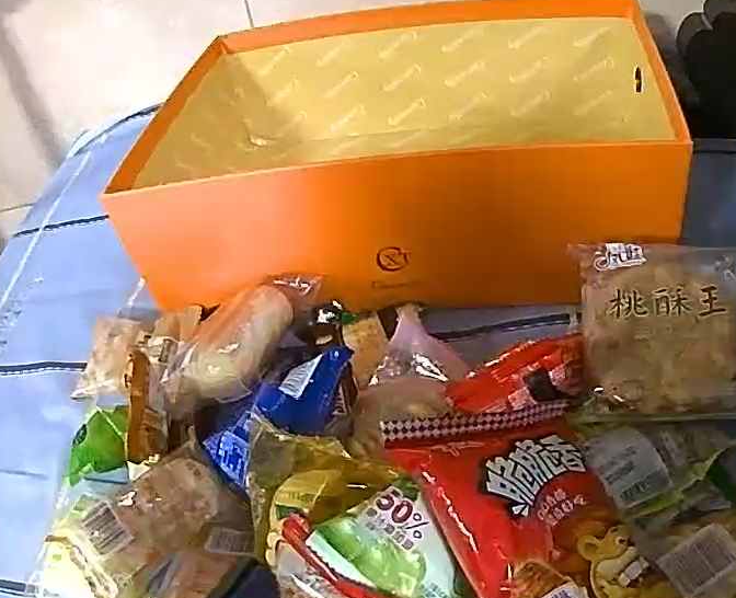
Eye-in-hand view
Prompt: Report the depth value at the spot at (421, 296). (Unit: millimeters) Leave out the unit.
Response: 412

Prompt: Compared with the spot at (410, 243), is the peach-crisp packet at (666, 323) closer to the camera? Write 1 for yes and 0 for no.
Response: 1

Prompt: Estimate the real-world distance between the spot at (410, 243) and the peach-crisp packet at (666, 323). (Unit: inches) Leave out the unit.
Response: 6.0

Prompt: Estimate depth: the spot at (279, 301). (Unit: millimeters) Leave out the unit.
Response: 393

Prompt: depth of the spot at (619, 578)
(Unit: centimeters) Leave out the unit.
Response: 22.1

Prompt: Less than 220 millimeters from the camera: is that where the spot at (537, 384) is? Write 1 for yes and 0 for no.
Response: 0

